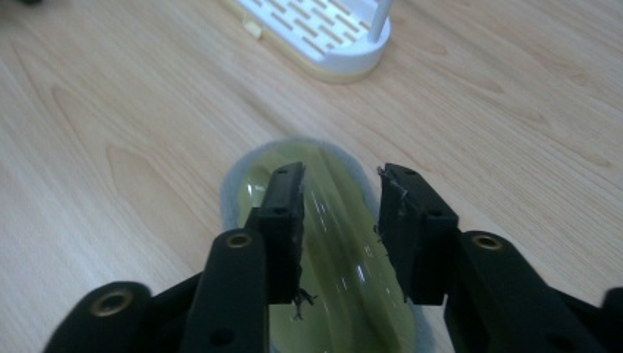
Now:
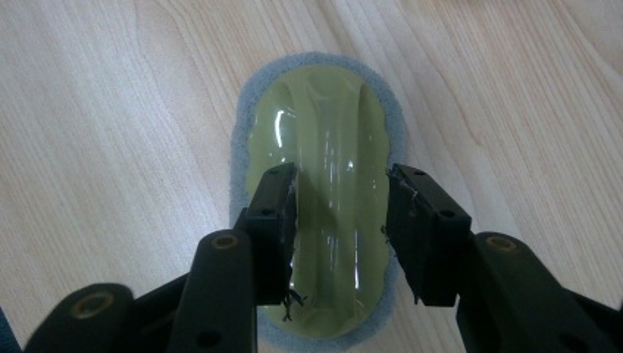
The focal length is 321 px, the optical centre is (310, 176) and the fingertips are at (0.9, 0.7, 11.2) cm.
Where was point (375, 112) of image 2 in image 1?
[338, 164]
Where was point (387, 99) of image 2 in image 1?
[342, 157]
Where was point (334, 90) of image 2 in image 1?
[299, 153]
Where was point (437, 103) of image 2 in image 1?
[382, 152]
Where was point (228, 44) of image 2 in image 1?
[197, 164]
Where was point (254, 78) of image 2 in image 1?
[228, 177]
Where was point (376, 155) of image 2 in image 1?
[353, 198]
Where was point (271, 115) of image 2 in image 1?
[252, 198]
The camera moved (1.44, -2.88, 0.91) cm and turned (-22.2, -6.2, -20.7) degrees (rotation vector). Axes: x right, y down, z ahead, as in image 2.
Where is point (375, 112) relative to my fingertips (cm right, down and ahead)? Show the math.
In image 1: (338, 164)
Lens distortion: small
With the camera's turn undone = (338, 164) rotated by (22.2, 6.2, 20.7) degrees = (404, 52)
Shift in y = 52 - 112 = -60 px
Pixels from centre = 52 - 176 = -124 px
Depth = (focal length * move down - pixels from centre * move ahead) / shift = (321 * (-2.88) - (-124) * 0.91) / (-60) = (-924.48 - (-112.84)) / (-60) = -811.64 / (-60) = 13.5 cm
Right of the camera = (x - centre x) * depth / focal length = (375 - 310) * 13.5 / 321 = 2.7 cm
Down from the camera = (y - centre y) * depth / focal length = (112 - 176) * 13.5 / 321 = -2.7 cm
Offset = (right, down, depth) - fingertips = (2.7, -2.7, 13.5) - (0.9, 0.7, 11.2) = (1.8, -3.4, 2.3) cm
Is that point where the fingertips would close? no
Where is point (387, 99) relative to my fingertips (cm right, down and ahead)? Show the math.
In image 1: (342, 157)
Lens distortion: small
With the camera's turn undone = (342, 157) rotated by (22.2, 6.2, 20.7) degrees = (412, 45)
Shift in y = 45 - 99 = -54 px
Pixels from centre = 45 - 176 = -131 px
Depth = (focal length * move down - pixels from centre * move ahead) / shift = (321 * (-2.88) - (-131) * 0.91) / (-54) = (-924.48 - (-119.21)) / (-54) = -805.27 / (-54) = 14.9 cm
Right of the camera = (x - centre x) * depth / focal length = (387 - 310) * 14.9 / 321 = 3.6 cm
Down from the camera = (y - centre y) * depth / focal length = (99 - 176) * 14.9 / 321 = -3.6 cm
Offset = (right, down, depth) - fingertips = (3.6, -3.6, 14.9) - (0.9, 0.7, 11.2) = (2.7, -4.3, 3.7) cm
Is that point where the fingertips would close? no
